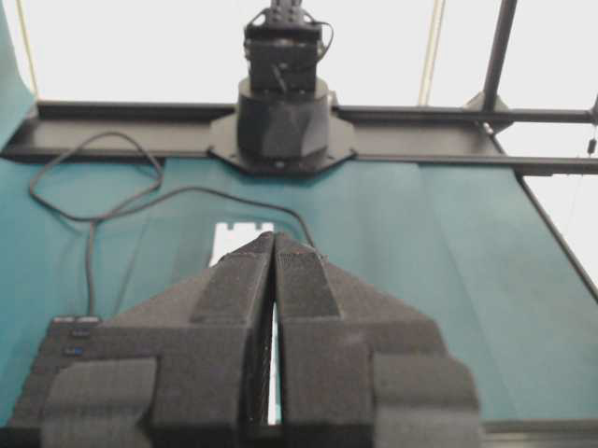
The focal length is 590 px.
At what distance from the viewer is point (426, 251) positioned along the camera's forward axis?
638 mm

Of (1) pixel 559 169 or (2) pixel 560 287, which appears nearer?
(2) pixel 560 287

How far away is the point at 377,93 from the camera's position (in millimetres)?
1163

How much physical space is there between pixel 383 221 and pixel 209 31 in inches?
23.11

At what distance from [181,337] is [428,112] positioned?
2.945ft

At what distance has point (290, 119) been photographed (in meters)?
0.740

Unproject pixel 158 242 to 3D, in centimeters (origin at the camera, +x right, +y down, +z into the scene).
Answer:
(-13.8, 2.3, 64.0)

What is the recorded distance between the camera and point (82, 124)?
0.871 metres

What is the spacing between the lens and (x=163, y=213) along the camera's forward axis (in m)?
0.687

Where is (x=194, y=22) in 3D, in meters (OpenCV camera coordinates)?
(-0.167, -0.358, 1.075)

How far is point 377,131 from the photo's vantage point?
891 millimetres

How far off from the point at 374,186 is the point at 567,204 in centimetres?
23.8

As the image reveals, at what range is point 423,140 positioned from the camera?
34.25 inches

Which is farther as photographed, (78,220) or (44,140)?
(44,140)

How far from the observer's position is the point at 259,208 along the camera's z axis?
0.701 metres

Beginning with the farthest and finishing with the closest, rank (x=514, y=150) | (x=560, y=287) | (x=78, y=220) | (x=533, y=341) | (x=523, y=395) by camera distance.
(x=514, y=150) > (x=78, y=220) > (x=560, y=287) > (x=533, y=341) > (x=523, y=395)

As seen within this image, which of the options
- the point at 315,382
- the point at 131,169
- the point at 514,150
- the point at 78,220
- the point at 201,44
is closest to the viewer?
the point at 315,382

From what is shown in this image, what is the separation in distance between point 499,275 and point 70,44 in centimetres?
87.6

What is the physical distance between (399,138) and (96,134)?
43.5cm

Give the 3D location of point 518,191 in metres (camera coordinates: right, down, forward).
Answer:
(0.293, -0.036, 0.754)

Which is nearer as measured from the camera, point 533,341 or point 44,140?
point 533,341

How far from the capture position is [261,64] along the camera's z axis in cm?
71.8

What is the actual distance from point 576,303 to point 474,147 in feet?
1.103
